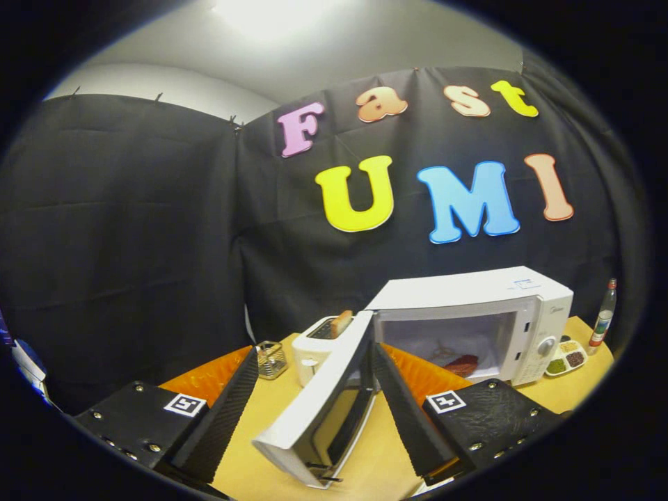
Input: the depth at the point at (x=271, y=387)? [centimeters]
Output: 46.1 cm.
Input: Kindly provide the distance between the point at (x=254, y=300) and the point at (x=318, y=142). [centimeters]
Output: 86.5 cm.
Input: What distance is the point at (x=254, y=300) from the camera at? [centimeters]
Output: 97.1 cm.
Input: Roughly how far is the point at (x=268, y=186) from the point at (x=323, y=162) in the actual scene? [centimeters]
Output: 27.5 cm.
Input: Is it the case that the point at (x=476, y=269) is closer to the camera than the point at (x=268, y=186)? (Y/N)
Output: Y.
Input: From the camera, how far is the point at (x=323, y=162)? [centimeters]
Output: 89.0 cm.
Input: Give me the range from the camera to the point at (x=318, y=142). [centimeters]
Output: 90.2 cm.
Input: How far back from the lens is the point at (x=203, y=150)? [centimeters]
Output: 84.7 cm.
